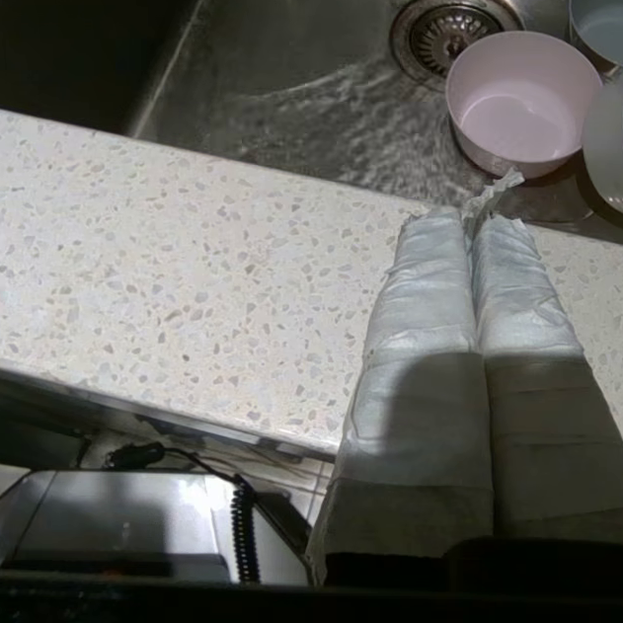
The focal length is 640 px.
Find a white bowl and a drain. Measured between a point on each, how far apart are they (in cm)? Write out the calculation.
White bowl: pixel (524, 83), depth: about 50.5 cm
Drain: pixel (450, 17), depth: about 55.6 cm
Gap in the image plane: about 9.1 cm
Depth gap = 55.6 - 50.5 = 5.1 cm
Total distance = sqrt(gap in the image plane^2 + depth gap^2) = sqrt(9.1^2 + 5.1^2) = 10.4 cm
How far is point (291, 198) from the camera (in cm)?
23.3
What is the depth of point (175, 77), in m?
0.540
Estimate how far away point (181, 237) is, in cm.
23.1
